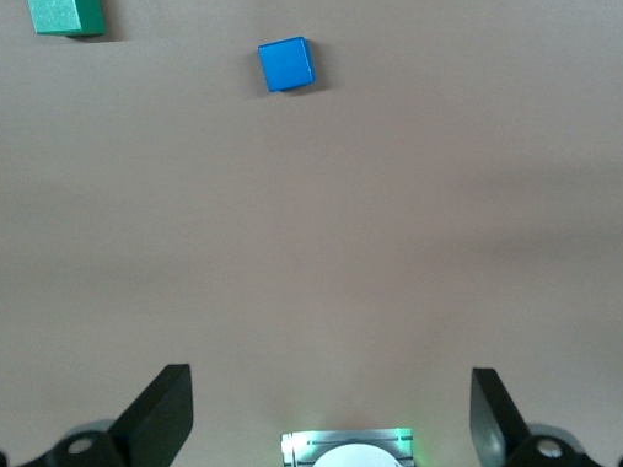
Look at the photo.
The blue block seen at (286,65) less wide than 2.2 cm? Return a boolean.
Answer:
false
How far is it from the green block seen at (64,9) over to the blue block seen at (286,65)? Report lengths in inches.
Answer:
9.1 in
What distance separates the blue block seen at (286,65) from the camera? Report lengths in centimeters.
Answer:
50.9 cm
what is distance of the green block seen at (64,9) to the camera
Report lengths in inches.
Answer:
18.9 in
